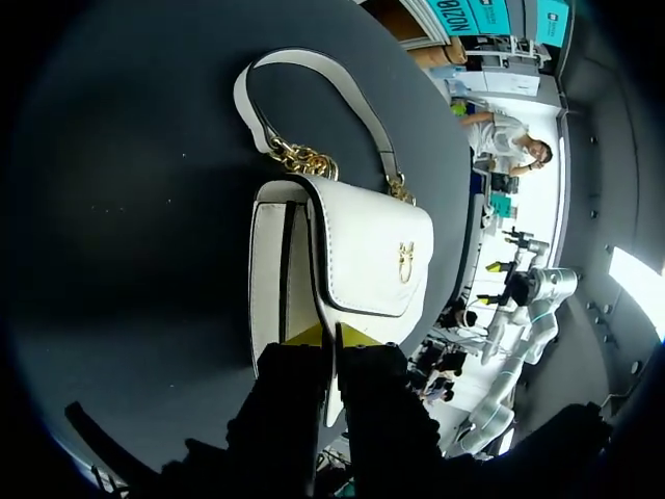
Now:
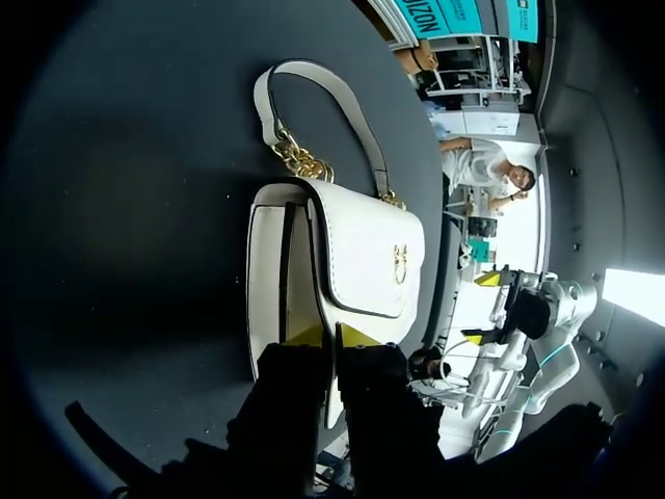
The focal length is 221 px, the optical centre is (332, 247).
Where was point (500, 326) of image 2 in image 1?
[501, 294]
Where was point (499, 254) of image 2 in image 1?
[520, 211]
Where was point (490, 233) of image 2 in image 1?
[512, 189]
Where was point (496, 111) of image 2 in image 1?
[516, 73]
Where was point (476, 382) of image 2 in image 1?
[493, 332]
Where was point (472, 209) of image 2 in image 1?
[494, 165]
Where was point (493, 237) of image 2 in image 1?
[514, 194]
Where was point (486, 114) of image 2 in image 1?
[507, 75]
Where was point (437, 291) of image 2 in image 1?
[463, 253]
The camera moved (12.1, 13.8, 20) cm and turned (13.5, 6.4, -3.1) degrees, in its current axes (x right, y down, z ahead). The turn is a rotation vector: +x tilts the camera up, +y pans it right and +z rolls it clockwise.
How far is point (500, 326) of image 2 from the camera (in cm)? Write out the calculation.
In image 1: (501, 294)
Lens distortion: too large to triangulate
Depth by eye ≈ 29.3 cm
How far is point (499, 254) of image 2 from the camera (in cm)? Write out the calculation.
In image 1: (520, 211)
Lens distortion: too large to triangulate
Depth by eye ≈ 339.1 cm
